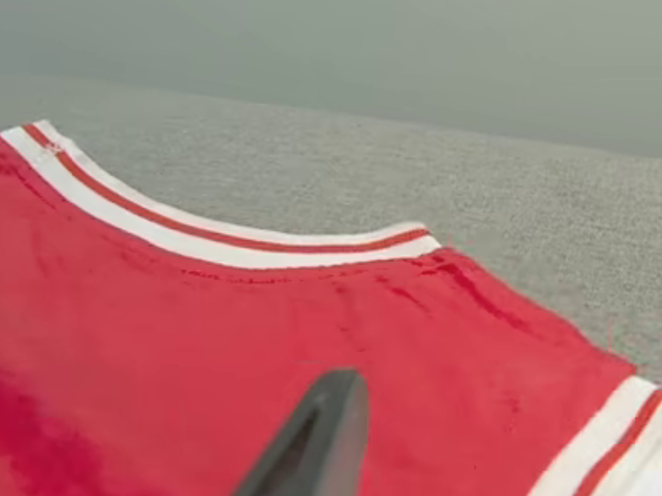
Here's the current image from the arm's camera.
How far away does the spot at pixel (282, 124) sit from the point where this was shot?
Roughly 34.6 centimetres.
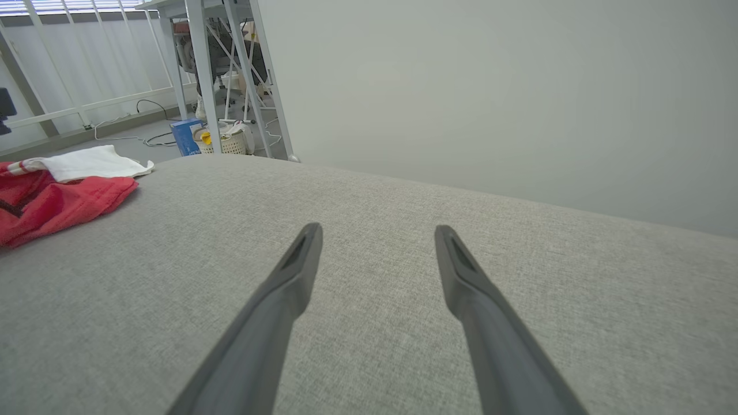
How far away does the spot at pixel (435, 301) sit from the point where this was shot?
Roughly 15.1 centimetres.
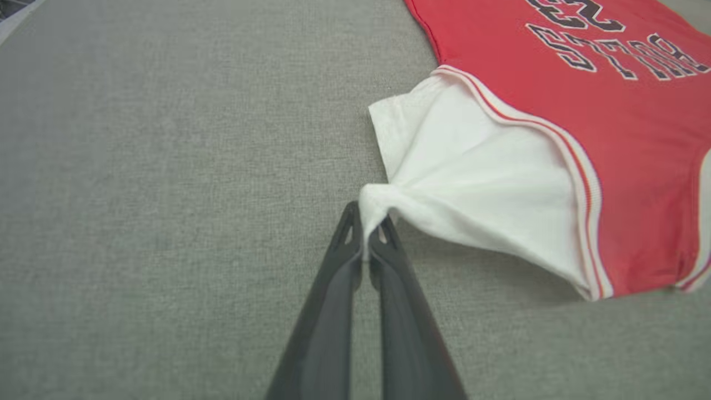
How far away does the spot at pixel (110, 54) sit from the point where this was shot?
Roughly 17.6 centimetres.
